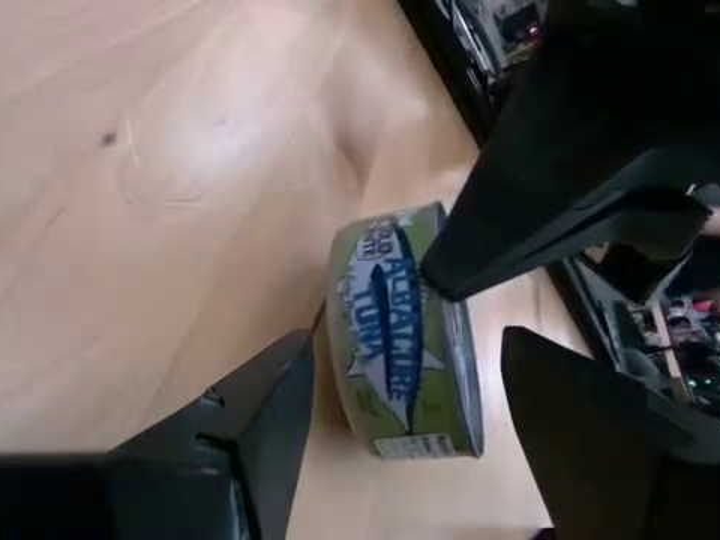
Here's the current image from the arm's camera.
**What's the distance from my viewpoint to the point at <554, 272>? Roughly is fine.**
The range from the camera to the point at <554, 272> is 52 cm.

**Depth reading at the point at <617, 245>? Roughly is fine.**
The point at <617, 245> has a depth from the camera of 20 cm.

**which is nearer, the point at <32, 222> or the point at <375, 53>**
Checking the point at <32, 222> against the point at <375, 53>, the one with less depth is the point at <32, 222>.

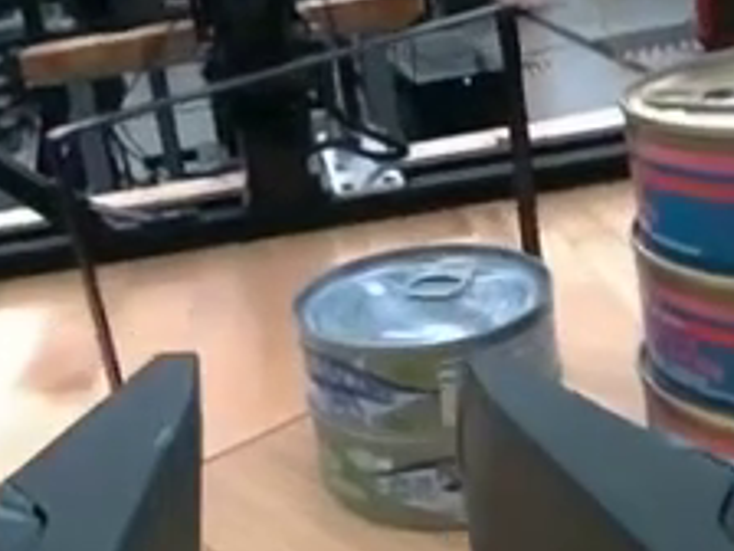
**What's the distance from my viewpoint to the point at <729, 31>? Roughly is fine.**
The range from the camera to the point at <729, 31> is 435 cm.

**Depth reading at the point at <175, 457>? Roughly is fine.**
The point at <175, 457> has a depth from the camera of 8 cm.

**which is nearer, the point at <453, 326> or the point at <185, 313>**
Checking the point at <453, 326> against the point at <185, 313>, the one with less depth is the point at <453, 326>.

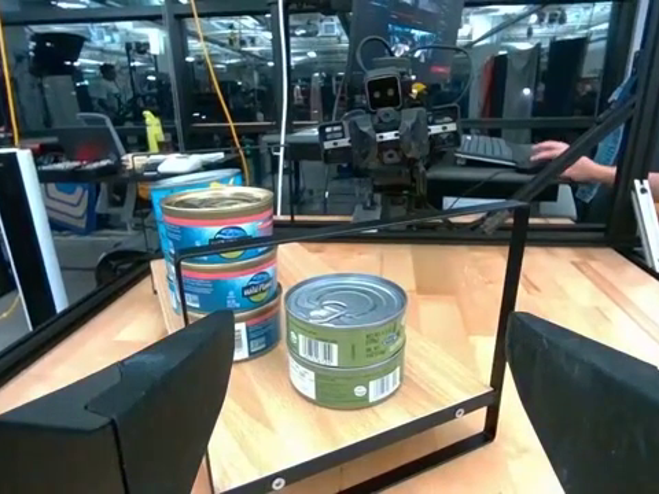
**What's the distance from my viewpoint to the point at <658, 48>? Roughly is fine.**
The range from the camera to the point at <658, 48> is 61 cm.

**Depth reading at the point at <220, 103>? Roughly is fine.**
The point at <220, 103> has a depth from the camera of 347 cm.

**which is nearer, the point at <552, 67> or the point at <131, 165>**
Checking the point at <552, 67> against the point at <131, 165>, the one with less depth is the point at <131, 165>.

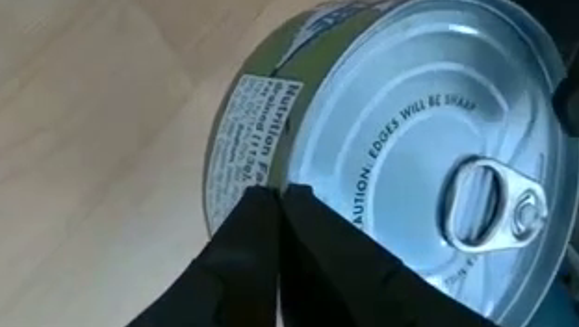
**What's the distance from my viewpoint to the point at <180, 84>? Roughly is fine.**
The range from the camera to the point at <180, 84> is 18 cm.

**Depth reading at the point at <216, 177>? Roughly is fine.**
The point at <216, 177> has a depth from the camera of 12 cm.

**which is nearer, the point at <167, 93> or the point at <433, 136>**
Checking the point at <167, 93> against the point at <433, 136>, the one with less depth is the point at <433, 136>.

